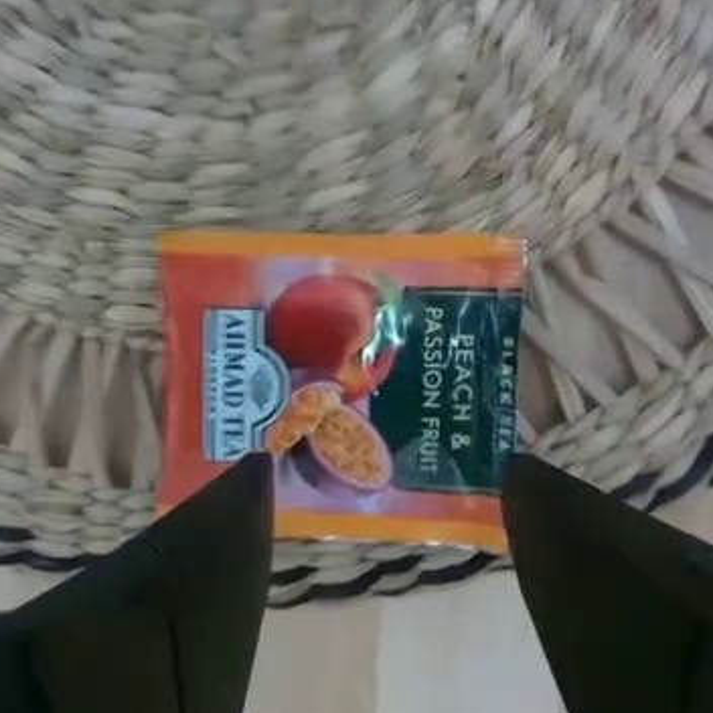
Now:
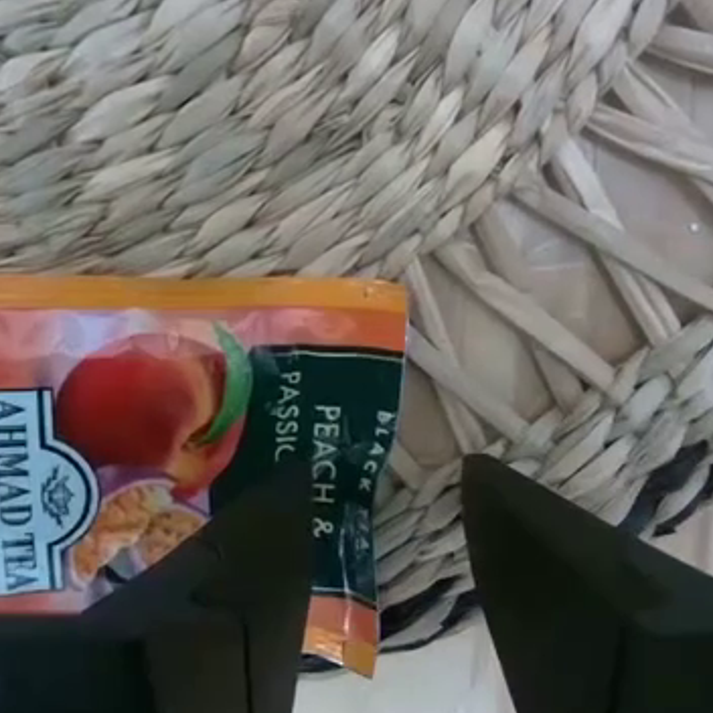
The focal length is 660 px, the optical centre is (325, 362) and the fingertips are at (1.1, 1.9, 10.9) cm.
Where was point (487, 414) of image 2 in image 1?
[587, 382]
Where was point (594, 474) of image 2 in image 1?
[666, 437]
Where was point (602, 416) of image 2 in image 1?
[675, 391]
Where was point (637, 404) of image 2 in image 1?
[700, 382]
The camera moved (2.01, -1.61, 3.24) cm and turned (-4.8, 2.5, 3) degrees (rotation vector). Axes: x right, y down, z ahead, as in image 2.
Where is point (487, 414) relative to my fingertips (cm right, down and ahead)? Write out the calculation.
Match in image 1: (587, 382)
Lens distortion: small
With the camera's turn undone = (587, 382) rotated by (4.8, -2.5, -3) degrees = (554, 314)
Parallax in y = 314 − 414 = -100 px
Pixels from centre = 314 − 362 = -48 px
Depth = (focal length × move down − pixels from centre × move ahead) / parallax = (660 × (-1.61) − (-48) × 3.24) / (-100) = (-1062.6 − (-155.52)) / (-100) = -907.08 / (-100) = 9.1 cm
Right of the camera = (x − centre x) × depth / focal length = (487 − 325) × 9.1 / 660 = 2.2 cm
Down from the camera = (y − centre y) × depth / focal length = (414 − 362) × 9.1 / 660 = 0.7 cm
Offset = (right, down, depth) − fingertips = (2.2, 0.7, 9.1) − (1.1, 1.9, 10.9) = (1.1, -1.2, -1.8) cm
Between the fingers? maybe
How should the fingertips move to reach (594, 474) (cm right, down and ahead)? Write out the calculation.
Match in image 1: (666, 437)
Lens distortion: small
With the camera's turn undone = (666, 437) rotated by (4.8, -2.5, -3) degrees = (631, 364)
Parallax in y = 364 − 474 = -110 px
Pixels from centre = 364 − 362 = 2 px
Depth = (focal length × move down − pixels from centre × move ahead) / parallax = (660 × (-1.61) − 2 × 3.24) / (-110) = (-1062.6 − 6.48) / (-110) = -1069.08 / (-110) = 9.7 cm
Right of the camera = (x − centre x) × depth / focal length = (594 − 325) × 9.7 / 660 = 4.0 cm
Down from the camera = (y − centre y) × depth / focal length = (474 − 362) × 9.7 / 660 = 1.6 cm
Offset = (right, down, depth) − fingertips = (4.0, 1.6, 9.7) − (1.1, 1.9, 10.9) = (2.9, -0.3, -1.2) cm
Between the fingers? maybe
